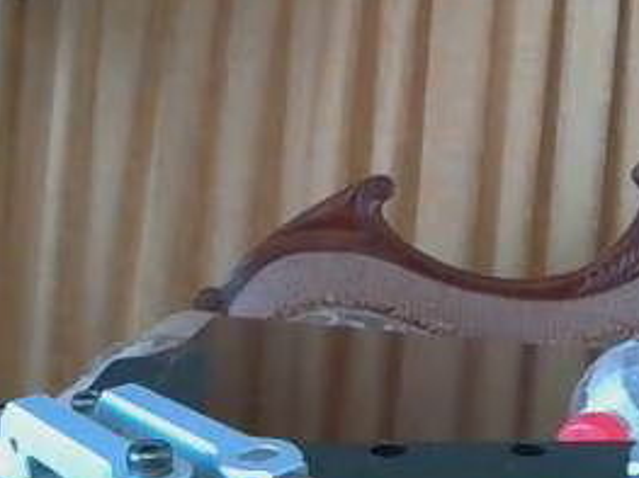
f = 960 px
> From this vantage point, how far off is the spot at (632, 122)?
2.37 meters
> Work out how far the spot at (606, 110) is from the camera's viewpoint.
2.37 meters
> What's the distance to the spot at (54, 338) from the camera position?
2.55 meters
> What is the distance between the spot at (270, 226) and the spot at (606, 110), measured point to point?
0.91 meters
> What's the z-distance of the spot at (37, 23) from the camera?
2.50 meters
> Report the depth value at the spot at (270, 226).
2.50 meters
> What distance is there between the spot at (632, 122) and the spot at (54, 338)?
1.58 meters
> please estimate depth for the spot at (117, 163)
2.53 meters
